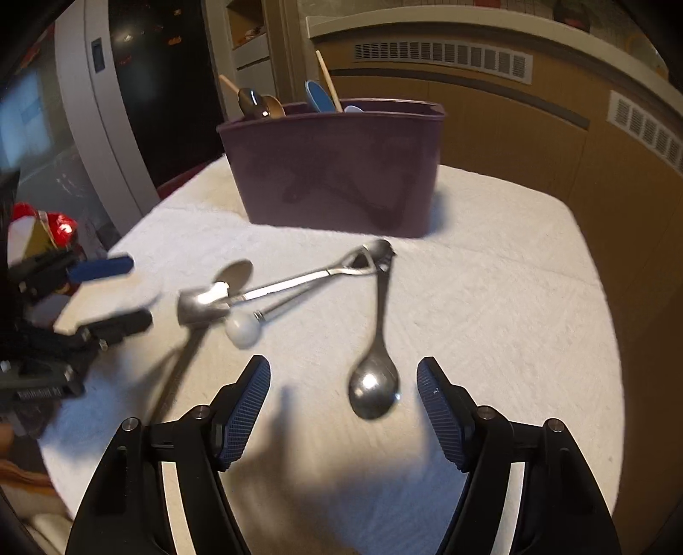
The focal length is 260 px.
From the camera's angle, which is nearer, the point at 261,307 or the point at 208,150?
the point at 261,307

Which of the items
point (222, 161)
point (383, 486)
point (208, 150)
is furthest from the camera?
point (208, 150)

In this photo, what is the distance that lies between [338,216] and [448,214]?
4.31 inches

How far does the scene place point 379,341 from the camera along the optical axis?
0.503ft

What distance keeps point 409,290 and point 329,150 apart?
0.382ft

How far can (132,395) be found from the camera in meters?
0.14

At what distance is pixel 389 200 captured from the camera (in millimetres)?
193

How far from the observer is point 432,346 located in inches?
5.94

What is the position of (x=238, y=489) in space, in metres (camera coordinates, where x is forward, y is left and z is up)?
(0.101, 0.055, -0.106)

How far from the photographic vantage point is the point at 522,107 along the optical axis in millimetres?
386

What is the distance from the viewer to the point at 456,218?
23.1 cm

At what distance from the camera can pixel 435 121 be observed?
0.14 m

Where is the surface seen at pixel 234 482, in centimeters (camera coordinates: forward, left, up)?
(10.4, 5.8, -10.3)

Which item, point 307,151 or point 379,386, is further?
point 307,151

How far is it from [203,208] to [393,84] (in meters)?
0.70

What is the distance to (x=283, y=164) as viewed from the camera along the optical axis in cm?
19.1

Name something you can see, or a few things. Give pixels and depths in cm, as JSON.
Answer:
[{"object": "white ball-handled utensil", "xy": [241, 331], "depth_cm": 15.9}, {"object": "flat round spoon", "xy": [235, 273], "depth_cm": 20.7}, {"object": "purple utensil caddy", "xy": [337, 171], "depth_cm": 18.4}, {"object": "white towel", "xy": [491, 299], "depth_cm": 16.7}, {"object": "steel spoon", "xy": [374, 393], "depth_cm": 13.2}, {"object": "shovel-shaped metal spoon", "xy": [201, 305], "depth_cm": 17.1}]

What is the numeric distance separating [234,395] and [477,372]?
13.0 centimetres
